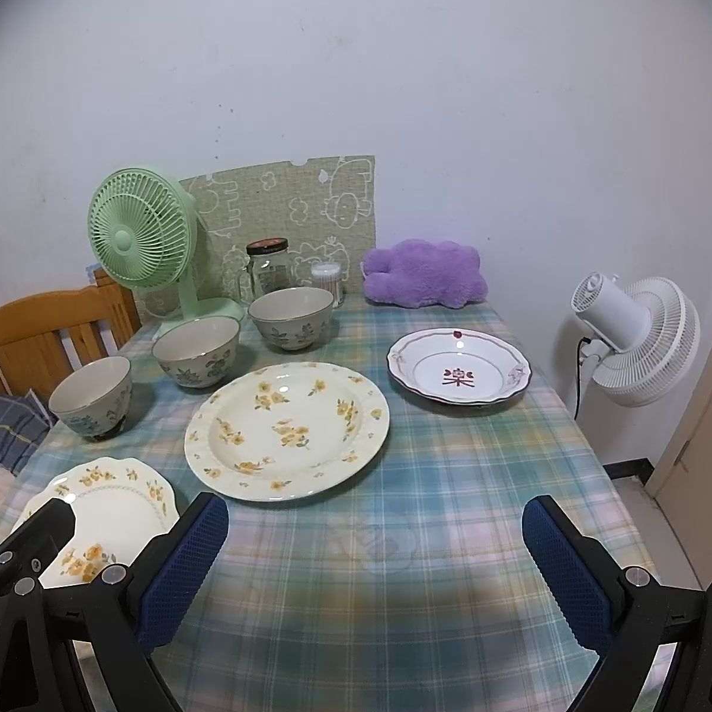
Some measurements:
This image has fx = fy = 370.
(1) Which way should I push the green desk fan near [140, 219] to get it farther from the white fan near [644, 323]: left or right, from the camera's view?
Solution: Left.
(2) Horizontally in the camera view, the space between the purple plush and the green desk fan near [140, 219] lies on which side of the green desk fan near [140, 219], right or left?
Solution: Right.
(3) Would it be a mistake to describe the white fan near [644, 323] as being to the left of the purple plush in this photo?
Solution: Yes.
